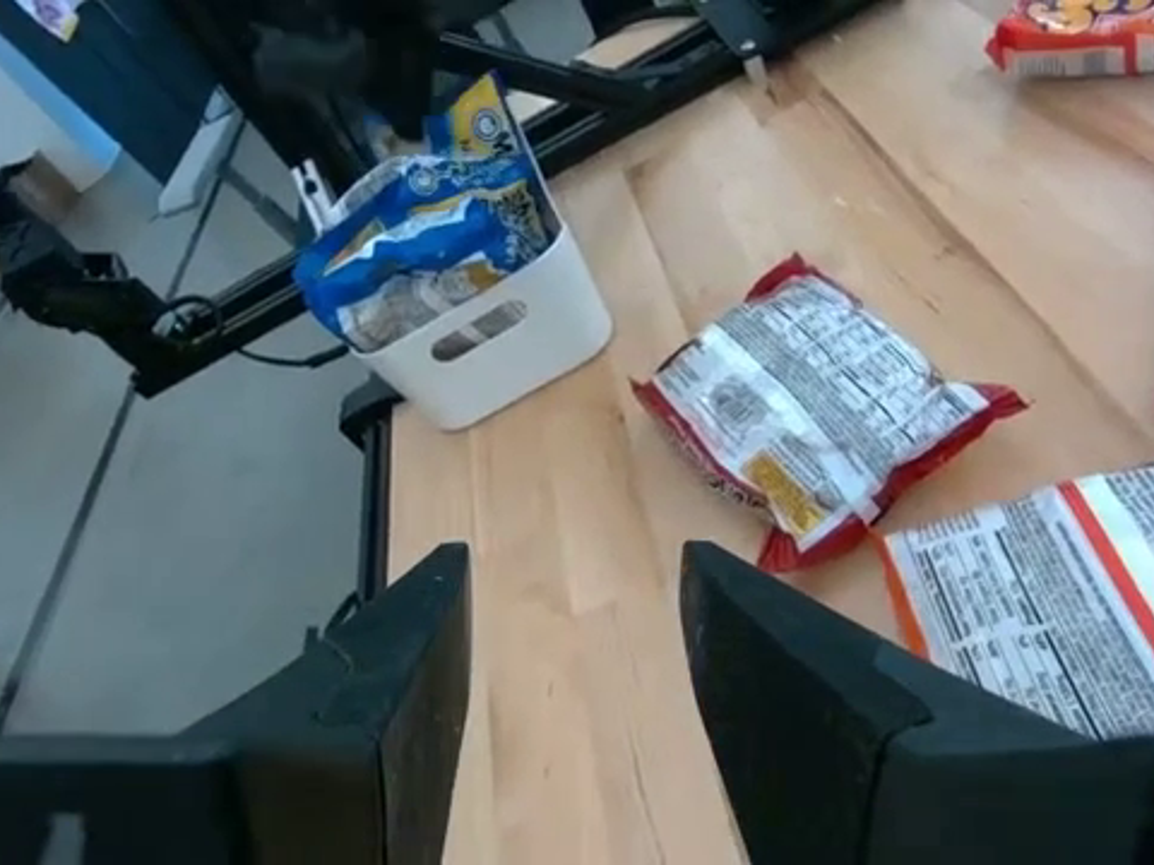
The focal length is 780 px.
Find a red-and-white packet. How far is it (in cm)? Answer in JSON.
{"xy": [801, 404], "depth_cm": 30.9}
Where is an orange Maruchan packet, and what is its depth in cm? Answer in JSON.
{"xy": [1063, 37], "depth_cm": 37.8}
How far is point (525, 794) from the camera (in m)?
0.31
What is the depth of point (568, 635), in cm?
34.9
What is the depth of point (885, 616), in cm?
28.5
